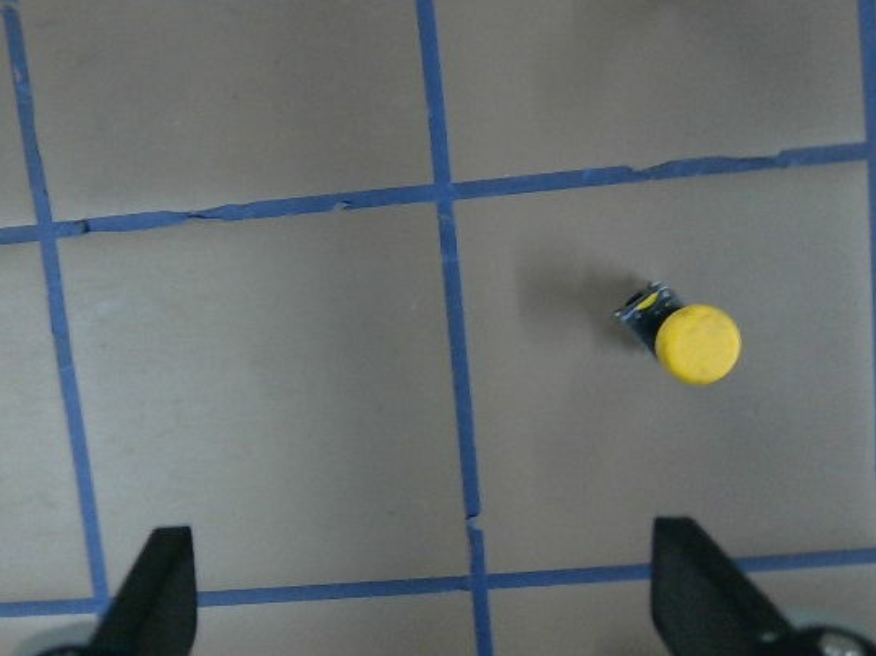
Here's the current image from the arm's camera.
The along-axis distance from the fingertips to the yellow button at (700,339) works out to 20.2 cm.
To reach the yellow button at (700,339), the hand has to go right.
